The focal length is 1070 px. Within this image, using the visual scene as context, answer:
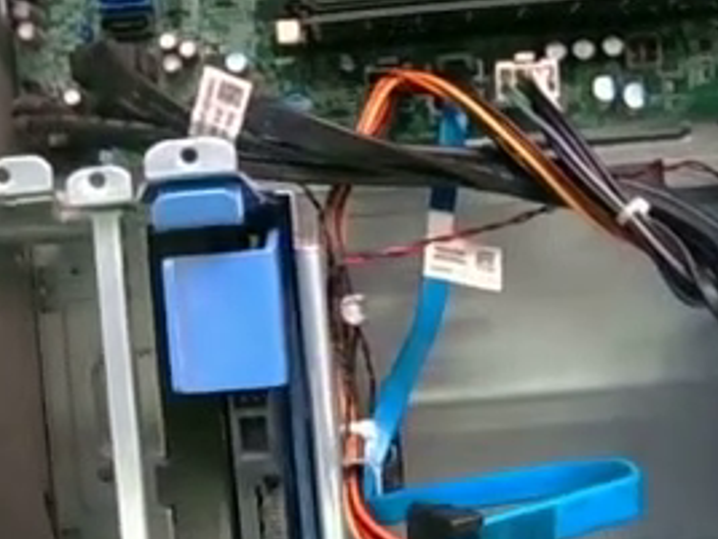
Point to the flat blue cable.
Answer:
[542, 497]

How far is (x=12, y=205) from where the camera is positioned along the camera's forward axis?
0.212m

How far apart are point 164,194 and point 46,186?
0.074 feet

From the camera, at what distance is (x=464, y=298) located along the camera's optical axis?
35.8 centimetres

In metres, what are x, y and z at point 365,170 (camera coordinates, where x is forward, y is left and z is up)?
(0.282, -0.002, 0.026)

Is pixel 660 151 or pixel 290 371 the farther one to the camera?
pixel 660 151

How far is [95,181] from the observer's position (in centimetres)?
20.3

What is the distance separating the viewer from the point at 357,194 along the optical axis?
32.9 centimetres

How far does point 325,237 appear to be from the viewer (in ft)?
0.940

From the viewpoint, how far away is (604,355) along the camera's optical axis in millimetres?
358

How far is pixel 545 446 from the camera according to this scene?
0.357 meters

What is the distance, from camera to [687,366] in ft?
1.172

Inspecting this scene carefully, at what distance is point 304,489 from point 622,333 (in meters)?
0.179

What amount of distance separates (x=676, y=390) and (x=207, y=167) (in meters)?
0.216

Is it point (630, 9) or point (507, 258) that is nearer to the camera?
point (630, 9)

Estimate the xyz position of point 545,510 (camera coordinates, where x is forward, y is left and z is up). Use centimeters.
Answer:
(17.9, -3.1, -4.1)

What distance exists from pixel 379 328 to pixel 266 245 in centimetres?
14.0

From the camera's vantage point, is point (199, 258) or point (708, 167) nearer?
point (199, 258)
